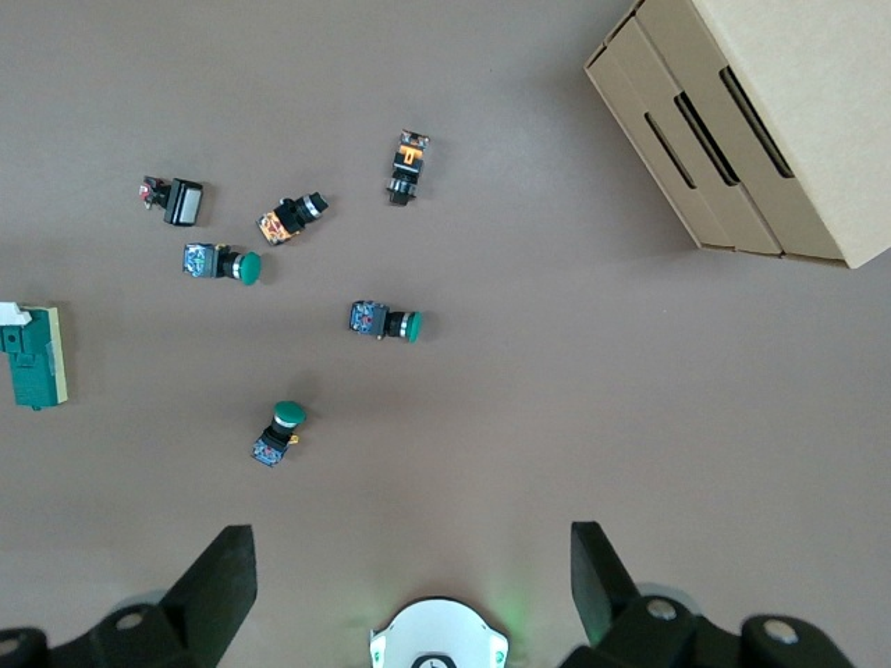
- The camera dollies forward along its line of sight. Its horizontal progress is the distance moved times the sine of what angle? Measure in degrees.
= 13
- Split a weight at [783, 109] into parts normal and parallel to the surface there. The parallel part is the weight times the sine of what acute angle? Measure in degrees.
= 0
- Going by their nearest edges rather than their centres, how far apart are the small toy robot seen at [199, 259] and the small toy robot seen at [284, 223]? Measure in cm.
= 2.4
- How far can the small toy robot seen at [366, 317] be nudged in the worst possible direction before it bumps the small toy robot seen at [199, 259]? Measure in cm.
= 11.4
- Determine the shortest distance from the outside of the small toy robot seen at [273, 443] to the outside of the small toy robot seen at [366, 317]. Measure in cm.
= 12.2
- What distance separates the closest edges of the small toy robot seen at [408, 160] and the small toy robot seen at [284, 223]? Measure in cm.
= 7.2
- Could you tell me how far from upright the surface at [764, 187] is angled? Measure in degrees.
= 0
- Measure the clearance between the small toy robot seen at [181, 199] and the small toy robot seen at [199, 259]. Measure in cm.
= 1.9
